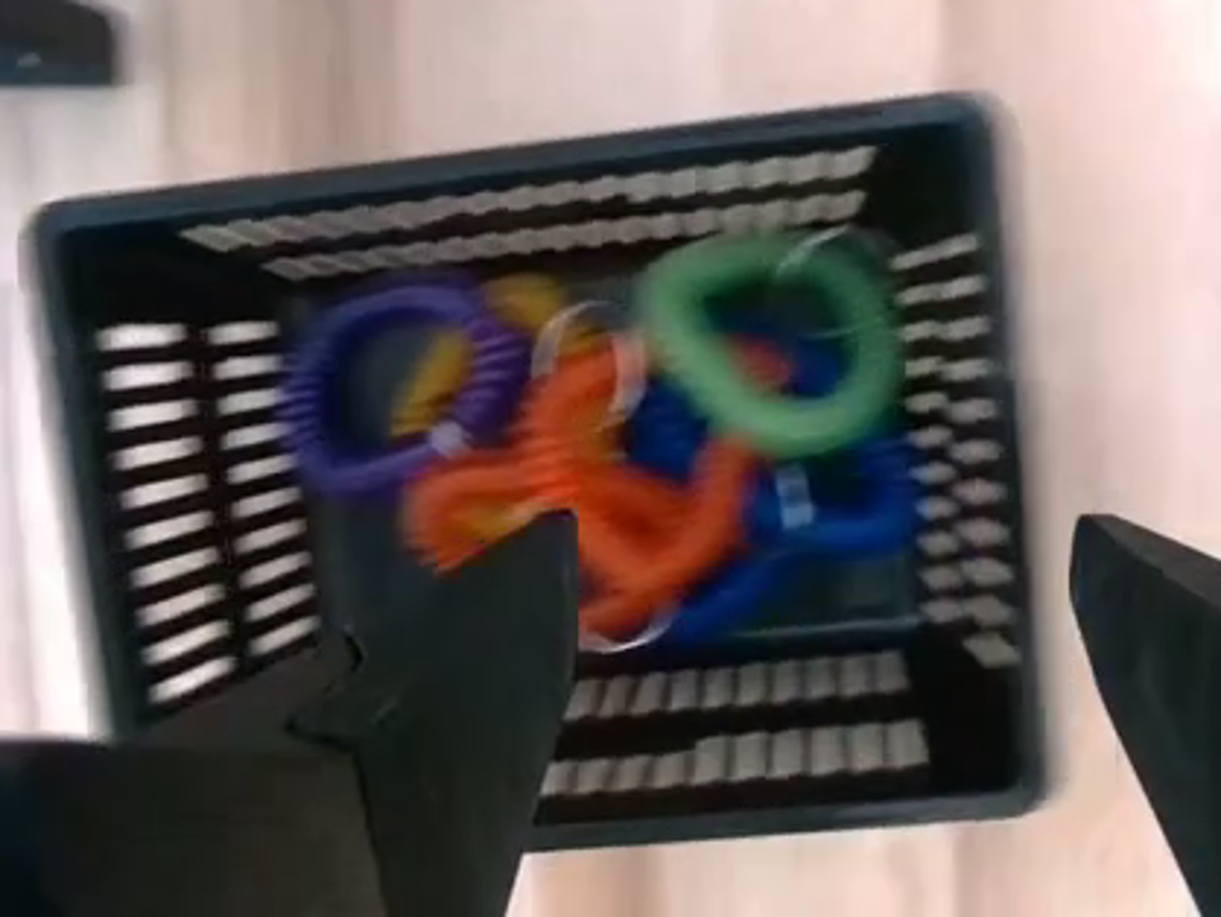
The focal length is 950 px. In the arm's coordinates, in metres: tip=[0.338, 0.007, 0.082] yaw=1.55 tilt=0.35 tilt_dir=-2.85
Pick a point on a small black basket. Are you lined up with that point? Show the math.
Small black basket: at (959, 421)
Going straight down, the gripper lands at: (848, 487)
Error right in the picture ≈ 0.021 m
Error up in the picture ≈ 0.013 m
Picture right, in the arm's axes = (cos(yaw), sin(yaw)) = (cos(1.55), sin(1.55)) = (0.021, 1.000)
Picture up, in the arm's axes = (-sin(yaw), cos(yaw)) = (-1.000, 0.021)
Move = error right * picture right + error up * picture up = 0.021 * (0.021, 1.000) + 0.013 * (-1.000, 0.021) = (-0.013, 0.021) m
New position = tip + move = (0.338, 0.007) + (-0.013, 0.021) = (0.325, 0.028) m
Length of the move = sqrt((-0.013)^2 + 0.021^2) = 0.025 m
Lined up (within 0.02 m)? 0.025 >= 0.02, so no
